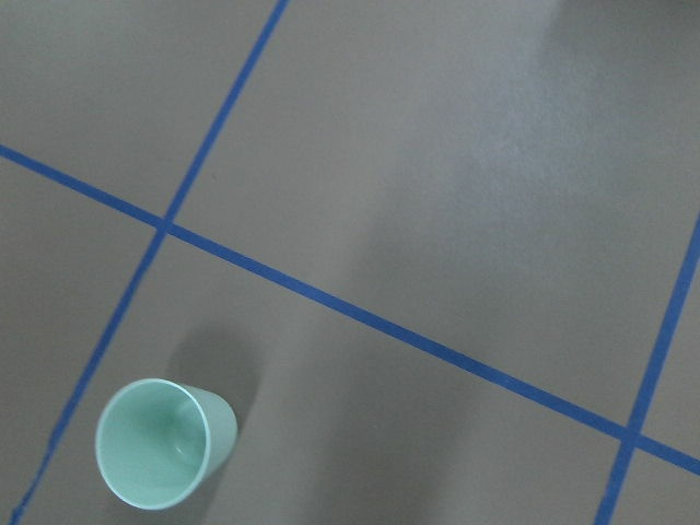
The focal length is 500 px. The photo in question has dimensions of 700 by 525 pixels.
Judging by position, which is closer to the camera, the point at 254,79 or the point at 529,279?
the point at 529,279

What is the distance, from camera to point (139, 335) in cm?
40.7

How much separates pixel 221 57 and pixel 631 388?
0.427m

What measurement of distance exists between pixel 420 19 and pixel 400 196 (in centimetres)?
16.1

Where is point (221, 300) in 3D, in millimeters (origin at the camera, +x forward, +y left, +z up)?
(406, 103, -32)

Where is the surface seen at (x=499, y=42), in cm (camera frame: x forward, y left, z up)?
(42.4, -12.5, 18.4)

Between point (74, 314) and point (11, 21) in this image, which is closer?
point (74, 314)

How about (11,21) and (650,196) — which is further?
(11,21)

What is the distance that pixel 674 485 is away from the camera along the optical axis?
34.6 centimetres

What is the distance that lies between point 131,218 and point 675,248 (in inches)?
17.03

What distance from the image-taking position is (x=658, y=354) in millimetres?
363

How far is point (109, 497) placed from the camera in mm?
385

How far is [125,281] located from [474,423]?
0.980 feet

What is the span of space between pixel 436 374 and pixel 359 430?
0.233 feet

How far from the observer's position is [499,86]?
417 mm

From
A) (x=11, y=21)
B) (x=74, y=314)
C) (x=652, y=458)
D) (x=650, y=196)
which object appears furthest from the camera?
(x=11, y=21)

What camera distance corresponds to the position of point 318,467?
0.373 m

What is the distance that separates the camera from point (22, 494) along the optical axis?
1.287 feet

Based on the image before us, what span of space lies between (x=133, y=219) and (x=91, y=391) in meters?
0.143

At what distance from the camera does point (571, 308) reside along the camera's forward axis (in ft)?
1.234

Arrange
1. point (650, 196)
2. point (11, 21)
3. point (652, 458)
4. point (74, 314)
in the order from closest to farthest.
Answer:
point (652, 458), point (650, 196), point (74, 314), point (11, 21)

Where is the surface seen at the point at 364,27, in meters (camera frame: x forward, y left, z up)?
(0.440, -0.013, 0.203)

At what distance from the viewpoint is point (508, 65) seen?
1.376 feet
